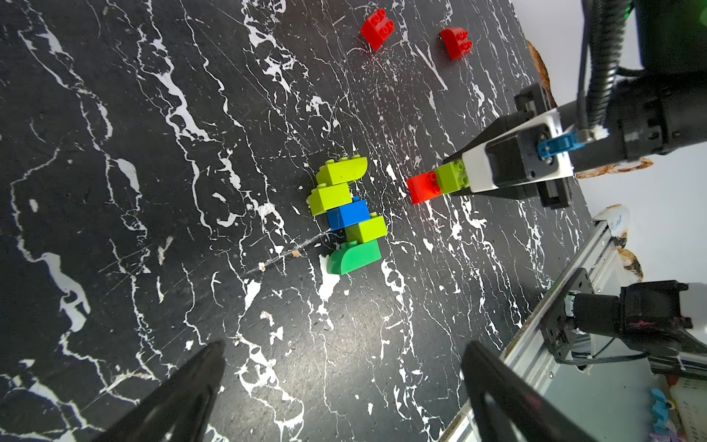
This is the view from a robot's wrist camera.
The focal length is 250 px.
[request] Would the tool's pointing direction hit within 30 millimeters of the lime brick at (371, 229)?
[reply] no
[request] Depth reading at the lime brick at (371, 229)?
[reply] 240 millimeters
